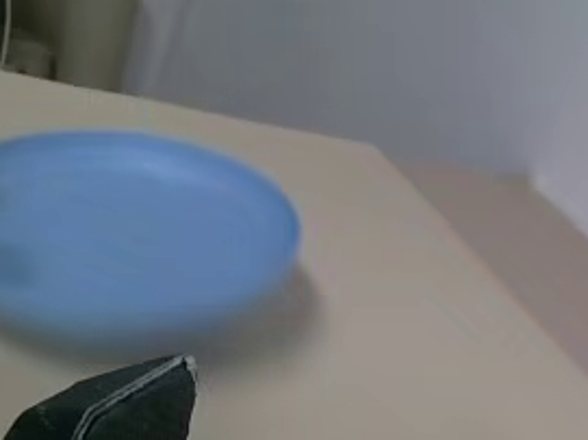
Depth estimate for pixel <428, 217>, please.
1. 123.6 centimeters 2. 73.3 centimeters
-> 2
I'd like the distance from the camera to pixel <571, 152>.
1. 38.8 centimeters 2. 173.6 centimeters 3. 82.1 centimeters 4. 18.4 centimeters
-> 3
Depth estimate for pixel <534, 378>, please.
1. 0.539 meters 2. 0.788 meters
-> 1
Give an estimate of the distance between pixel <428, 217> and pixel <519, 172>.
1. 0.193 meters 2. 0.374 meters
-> 1
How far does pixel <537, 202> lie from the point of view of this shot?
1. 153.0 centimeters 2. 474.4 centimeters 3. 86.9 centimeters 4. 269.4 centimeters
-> 3
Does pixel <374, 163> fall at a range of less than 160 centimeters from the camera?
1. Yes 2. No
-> 1
